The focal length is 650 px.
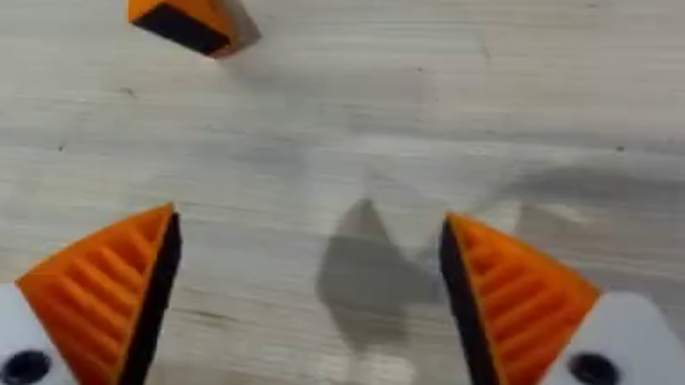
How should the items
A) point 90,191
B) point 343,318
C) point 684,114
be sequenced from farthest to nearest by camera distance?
point 90,191 > point 343,318 > point 684,114

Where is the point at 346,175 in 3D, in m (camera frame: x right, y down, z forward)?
(0.002, -0.009, 0.348)

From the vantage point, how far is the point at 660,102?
314 mm

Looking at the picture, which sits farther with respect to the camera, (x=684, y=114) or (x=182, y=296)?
(x=182, y=296)

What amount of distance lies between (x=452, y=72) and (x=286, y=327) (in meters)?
0.162

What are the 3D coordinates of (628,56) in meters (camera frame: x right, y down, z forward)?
(0.133, -0.064, 0.317)

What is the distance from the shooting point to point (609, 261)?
12.62 inches

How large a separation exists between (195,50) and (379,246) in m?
0.142

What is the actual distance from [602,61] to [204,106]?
20.7 cm

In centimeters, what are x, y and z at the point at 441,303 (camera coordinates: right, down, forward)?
(5.0, 5.7, 33.8)

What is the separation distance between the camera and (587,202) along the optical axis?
322 millimetres

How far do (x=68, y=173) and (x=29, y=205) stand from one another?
35 millimetres

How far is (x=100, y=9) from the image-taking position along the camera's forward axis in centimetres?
38.1

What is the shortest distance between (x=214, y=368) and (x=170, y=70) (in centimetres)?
17.3

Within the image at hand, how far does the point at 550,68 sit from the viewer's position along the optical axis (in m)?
0.325

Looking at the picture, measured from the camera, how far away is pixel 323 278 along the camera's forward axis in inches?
13.85

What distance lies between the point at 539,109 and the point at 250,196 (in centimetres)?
15.7

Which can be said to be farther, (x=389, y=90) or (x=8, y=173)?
(x=8, y=173)

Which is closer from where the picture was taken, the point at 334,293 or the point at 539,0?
the point at 539,0

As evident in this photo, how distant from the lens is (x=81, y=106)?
1.261ft

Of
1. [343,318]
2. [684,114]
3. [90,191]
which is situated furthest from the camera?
[90,191]

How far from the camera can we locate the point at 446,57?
0.336m

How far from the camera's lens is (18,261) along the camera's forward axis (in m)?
0.397
